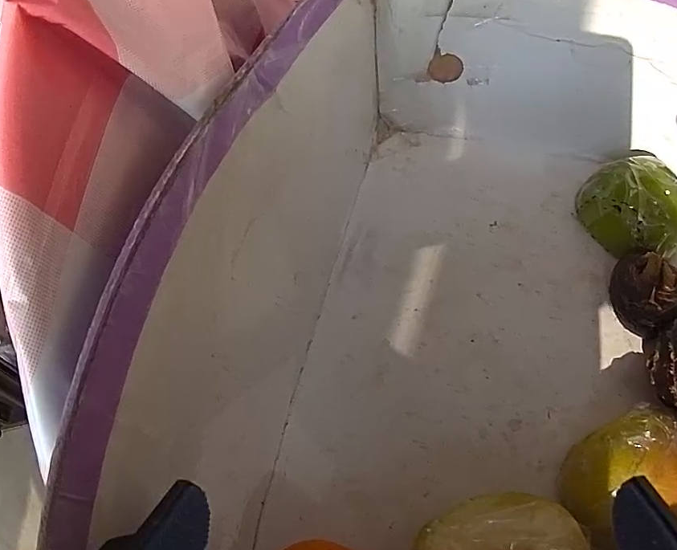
Please identify which of point x=347, y=60 and point x=18, y=531 is nearest the camera.
=> Point x=347, y=60.
Estimate the distance from the camera to point x=189, y=386. Answer in centimeters.
=> 13.4 cm.
What's the range from the camera to point x=253, y=222? Answer in centimeters.
=> 16.0 cm.
Which has the lower depth value, point x=423, y=356 or point x=450, y=88?
=> Point x=423, y=356.
